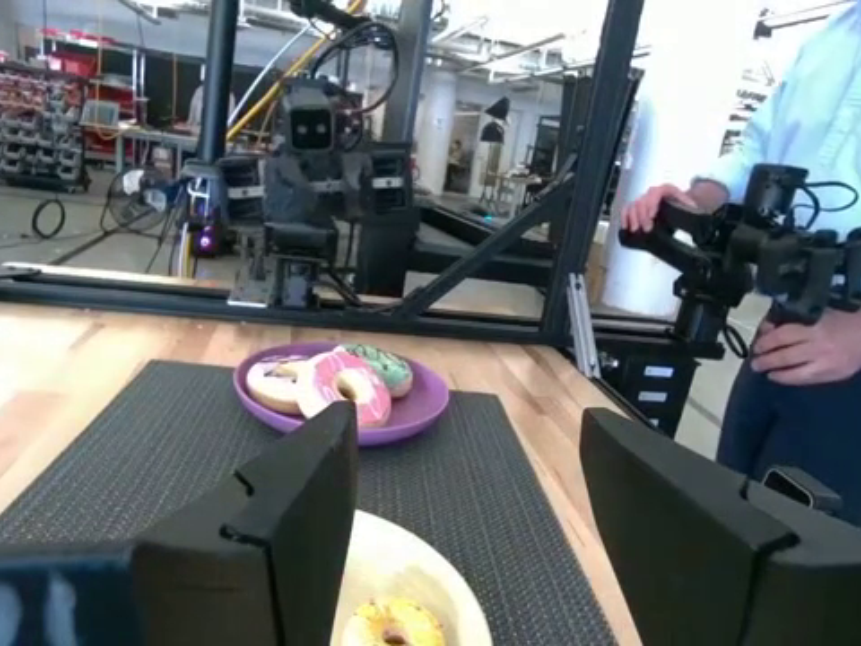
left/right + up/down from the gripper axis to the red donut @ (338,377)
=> Left: 81 mm, down: 140 mm
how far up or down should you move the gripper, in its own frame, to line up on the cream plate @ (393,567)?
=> Down: 172 mm
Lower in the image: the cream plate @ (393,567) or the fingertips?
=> The cream plate @ (393,567)
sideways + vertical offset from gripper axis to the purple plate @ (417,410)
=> Left: 18 mm, down: 168 mm
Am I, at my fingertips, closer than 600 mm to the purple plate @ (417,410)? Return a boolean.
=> True
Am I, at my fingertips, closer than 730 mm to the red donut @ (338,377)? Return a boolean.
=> True
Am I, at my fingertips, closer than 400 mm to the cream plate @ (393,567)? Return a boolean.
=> True
